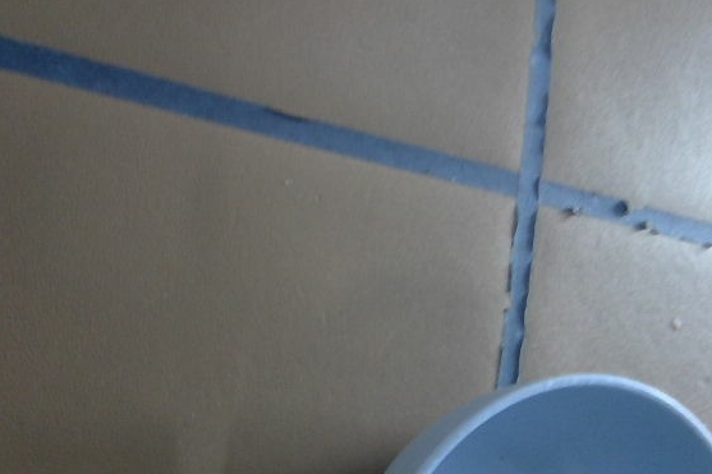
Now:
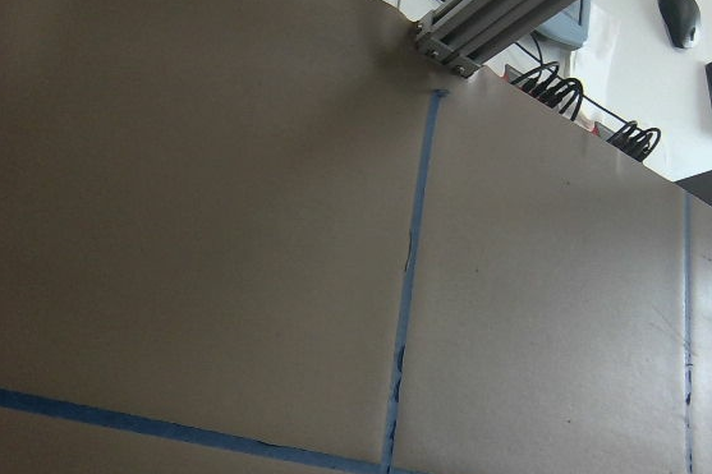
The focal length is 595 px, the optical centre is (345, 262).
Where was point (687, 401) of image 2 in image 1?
out of view
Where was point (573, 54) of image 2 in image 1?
out of view
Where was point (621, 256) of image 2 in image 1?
out of view
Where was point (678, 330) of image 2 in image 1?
out of view
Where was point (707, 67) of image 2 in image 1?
out of view
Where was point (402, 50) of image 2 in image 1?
out of view
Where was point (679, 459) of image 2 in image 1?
out of view
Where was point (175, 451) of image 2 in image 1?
out of view
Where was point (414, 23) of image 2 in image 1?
out of view
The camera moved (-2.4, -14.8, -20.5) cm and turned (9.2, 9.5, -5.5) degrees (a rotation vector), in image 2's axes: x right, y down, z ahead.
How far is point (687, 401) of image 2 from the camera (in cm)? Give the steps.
In image 1: out of view, so can't triangulate
Estimated depth: about 62.3 cm
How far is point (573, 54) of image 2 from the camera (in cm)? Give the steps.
In image 1: out of view, so can't triangulate
Estimated depth: about 79.8 cm
